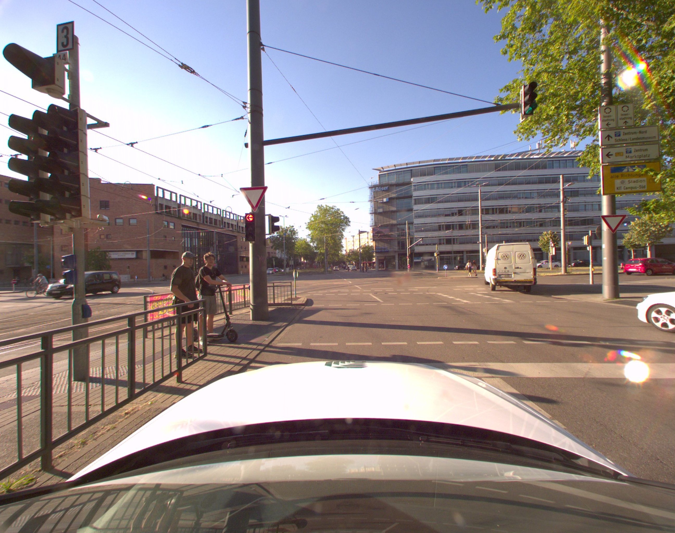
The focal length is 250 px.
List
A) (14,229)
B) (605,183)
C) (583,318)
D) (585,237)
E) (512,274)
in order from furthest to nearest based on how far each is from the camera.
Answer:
(14,229) → (585,237) → (512,274) → (605,183) → (583,318)

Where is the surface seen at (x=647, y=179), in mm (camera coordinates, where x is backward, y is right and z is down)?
(-9891, 11953, -3284)

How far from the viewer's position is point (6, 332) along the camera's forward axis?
289 inches

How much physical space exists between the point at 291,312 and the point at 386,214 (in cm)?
5820

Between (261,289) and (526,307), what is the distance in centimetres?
899

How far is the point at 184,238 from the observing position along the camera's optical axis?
61977 mm

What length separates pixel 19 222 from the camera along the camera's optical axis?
5130 centimetres

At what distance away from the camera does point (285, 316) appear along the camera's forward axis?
25.8 ft

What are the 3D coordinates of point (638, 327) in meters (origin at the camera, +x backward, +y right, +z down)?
(-5.97, 6.99, 1.46)

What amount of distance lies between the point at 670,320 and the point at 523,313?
2.78 m

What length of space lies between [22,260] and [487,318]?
83.4 m

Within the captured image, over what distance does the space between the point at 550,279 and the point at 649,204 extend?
13102 millimetres

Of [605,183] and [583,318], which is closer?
[583,318]

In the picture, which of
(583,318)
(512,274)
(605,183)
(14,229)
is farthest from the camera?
(14,229)

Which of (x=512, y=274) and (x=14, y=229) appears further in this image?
(x=14, y=229)

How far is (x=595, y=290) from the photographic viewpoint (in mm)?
12880

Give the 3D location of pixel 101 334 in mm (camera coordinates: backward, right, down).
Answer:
(-6617, -6295, 1798)

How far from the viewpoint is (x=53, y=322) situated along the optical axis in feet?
28.2

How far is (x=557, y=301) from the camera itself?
10.1 metres

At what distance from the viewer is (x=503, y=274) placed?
42.4 ft

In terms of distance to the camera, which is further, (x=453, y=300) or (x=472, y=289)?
(x=472, y=289)

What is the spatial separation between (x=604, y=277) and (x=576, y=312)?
19.7 meters

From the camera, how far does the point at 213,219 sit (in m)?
73.6
